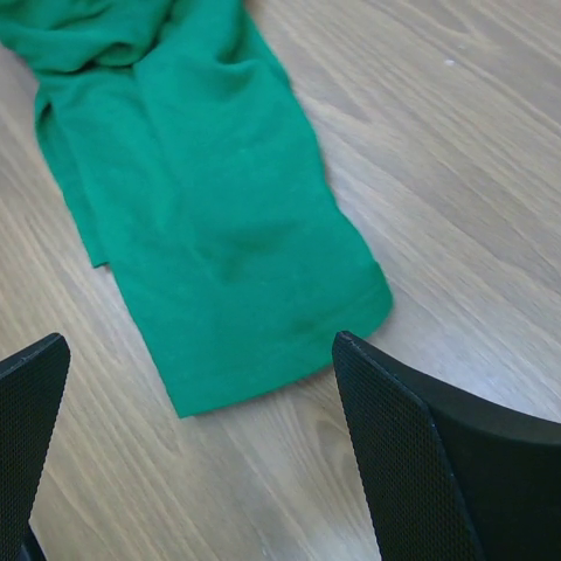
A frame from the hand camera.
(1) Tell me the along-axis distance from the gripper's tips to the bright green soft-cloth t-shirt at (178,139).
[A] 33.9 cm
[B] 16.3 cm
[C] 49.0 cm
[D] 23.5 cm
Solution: [B] 16.3 cm
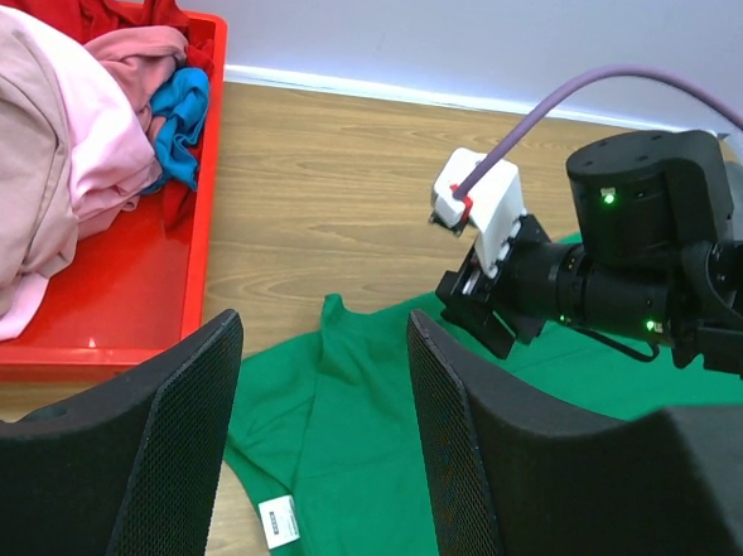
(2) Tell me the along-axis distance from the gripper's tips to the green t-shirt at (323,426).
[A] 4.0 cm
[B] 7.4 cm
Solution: [B] 7.4 cm
